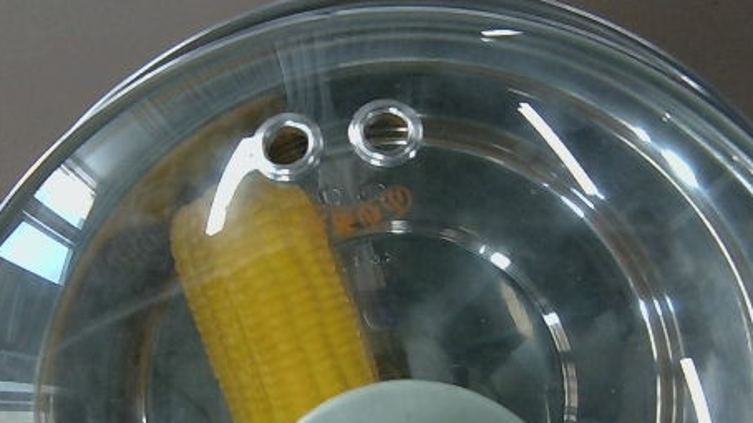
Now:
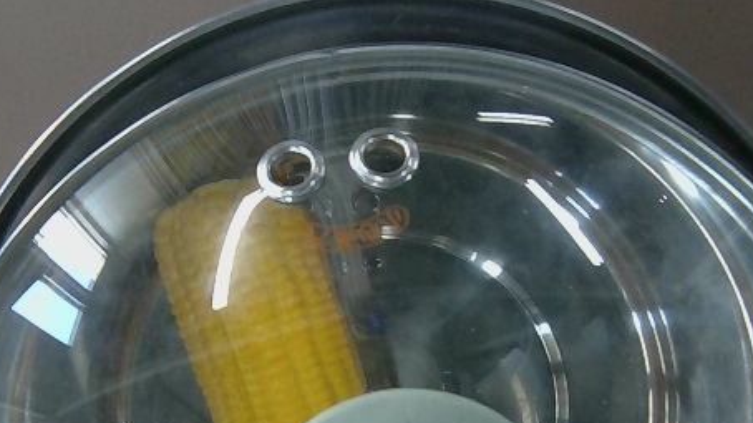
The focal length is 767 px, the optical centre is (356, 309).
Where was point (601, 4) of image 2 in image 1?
out of view
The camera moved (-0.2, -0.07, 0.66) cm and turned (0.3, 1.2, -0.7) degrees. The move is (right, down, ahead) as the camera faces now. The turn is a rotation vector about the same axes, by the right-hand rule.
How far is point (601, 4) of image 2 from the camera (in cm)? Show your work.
Same point in image 1: out of view, so can't triangulate
Depth by eye ≈ 31.5 cm
